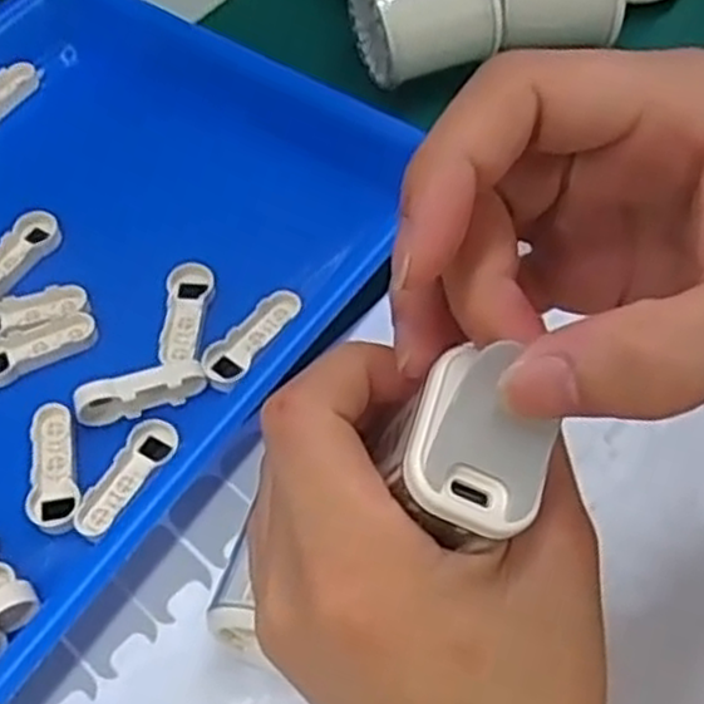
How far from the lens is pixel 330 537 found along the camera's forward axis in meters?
0.18

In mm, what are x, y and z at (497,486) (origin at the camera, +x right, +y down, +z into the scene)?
(29, 27, 184)

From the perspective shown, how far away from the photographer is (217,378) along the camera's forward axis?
360 mm

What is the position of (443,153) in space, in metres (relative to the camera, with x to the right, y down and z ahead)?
(0.017, -0.037, 0.168)

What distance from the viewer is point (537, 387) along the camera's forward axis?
0.17 metres

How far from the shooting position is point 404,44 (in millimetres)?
417

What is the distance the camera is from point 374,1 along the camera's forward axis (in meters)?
0.41

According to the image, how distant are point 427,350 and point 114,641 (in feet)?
0.60

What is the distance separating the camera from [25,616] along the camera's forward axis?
30.4 centimetres

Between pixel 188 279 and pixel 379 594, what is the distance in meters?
0.23

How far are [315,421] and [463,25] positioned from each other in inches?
11.35

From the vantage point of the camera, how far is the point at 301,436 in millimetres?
187

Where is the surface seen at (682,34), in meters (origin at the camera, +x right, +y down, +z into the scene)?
(0.177, -0.170, 0.487)

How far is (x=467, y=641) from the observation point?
189 millimetres

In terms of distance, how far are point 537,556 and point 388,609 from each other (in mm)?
40

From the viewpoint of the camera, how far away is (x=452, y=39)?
1.377 feet
